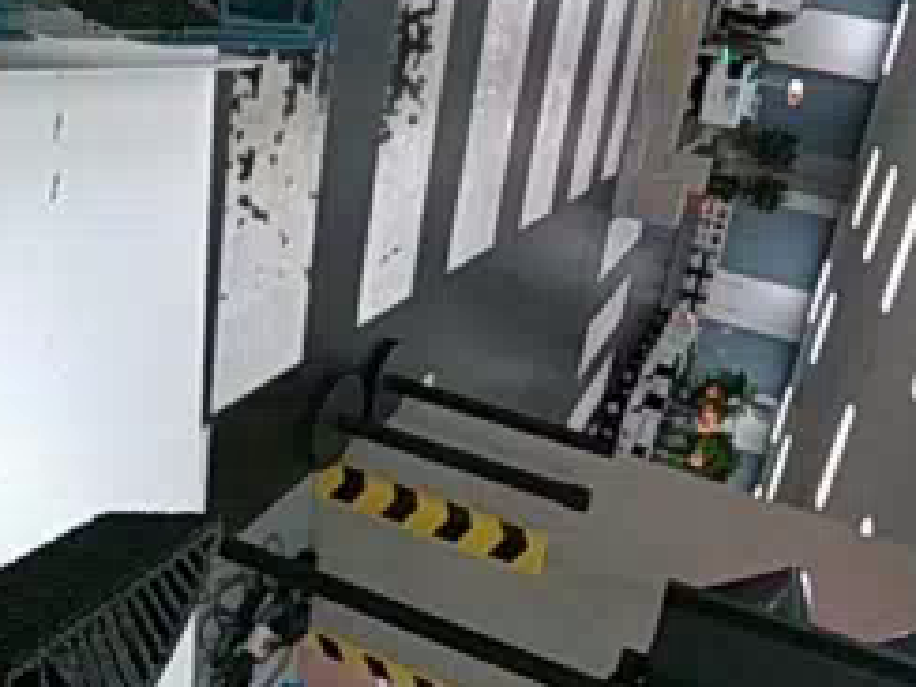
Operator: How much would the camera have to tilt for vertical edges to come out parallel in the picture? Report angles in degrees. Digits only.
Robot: 18
